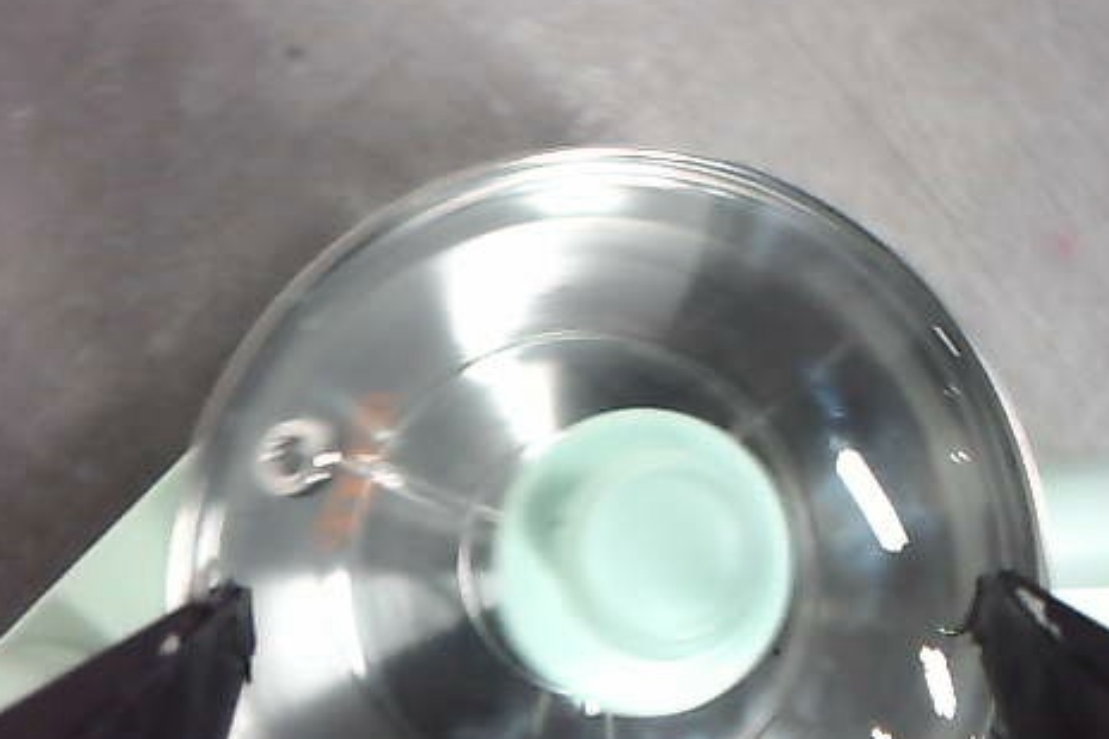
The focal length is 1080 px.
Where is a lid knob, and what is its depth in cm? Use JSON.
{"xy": [641, 560], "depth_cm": 15.4}
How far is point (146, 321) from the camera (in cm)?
33.5
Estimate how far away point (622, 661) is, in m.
0.164
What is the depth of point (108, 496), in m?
0.323
